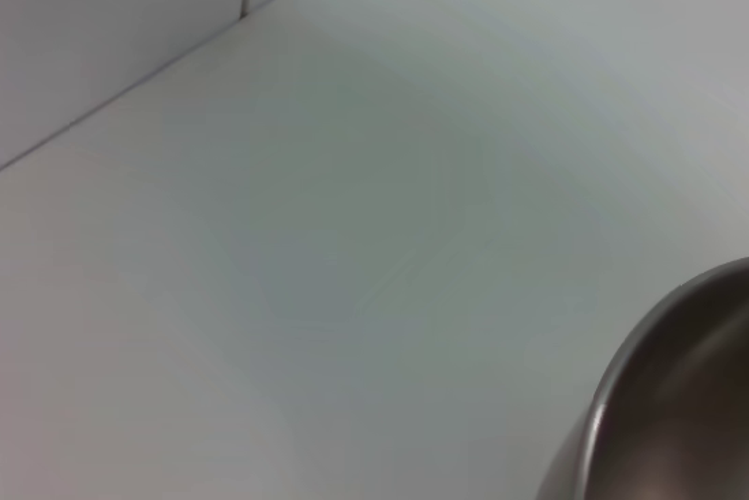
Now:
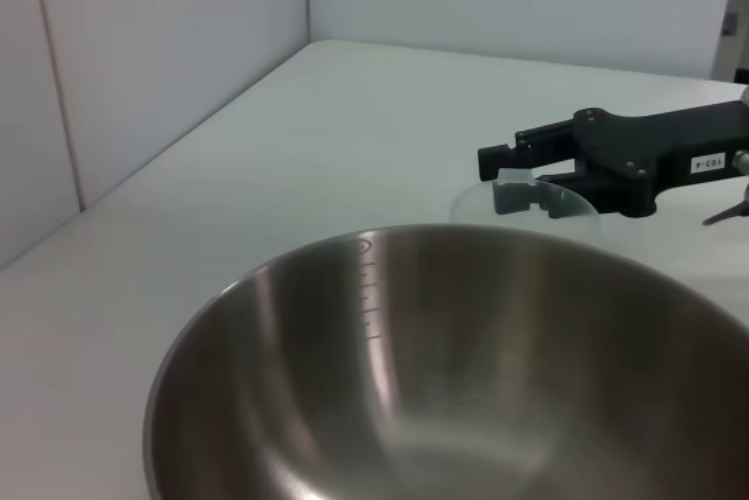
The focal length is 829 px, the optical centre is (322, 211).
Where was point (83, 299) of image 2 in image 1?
[236, 158]
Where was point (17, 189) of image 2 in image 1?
out of view
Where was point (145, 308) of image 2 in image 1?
[309, 194]
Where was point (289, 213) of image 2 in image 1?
[498, 97]
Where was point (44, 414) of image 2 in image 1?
[177, 324]
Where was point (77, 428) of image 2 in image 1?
[215, 358]
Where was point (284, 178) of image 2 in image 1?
[495, 37]
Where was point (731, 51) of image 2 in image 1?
out of view
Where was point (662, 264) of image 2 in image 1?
out of view
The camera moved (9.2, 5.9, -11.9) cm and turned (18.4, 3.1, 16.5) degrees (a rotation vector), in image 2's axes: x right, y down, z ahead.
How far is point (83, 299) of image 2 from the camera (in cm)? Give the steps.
Match in image 1: (236, 158)
Lens distortion: small
With the camera's turn undone = (236, 158) rotated by (-18.4, -3.1, -16.5) degrees = (214, 461)
Shift in y = 461 - 299 = 162 px
Pixels from centre = 461 - 211 = 250 px
Depth = (focal length * move down - pixels from centre * move ahead) / shift = (829 * 5.9 - 250 * (-11.9)) / 162 = (4891.1 - (-2975)) / 162 = 7866.1 / 162 = 48.6 cm
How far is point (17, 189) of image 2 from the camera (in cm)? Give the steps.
Match in image 1: out of view, so can't triangulate
Estimated depth ~ 51.8 cm
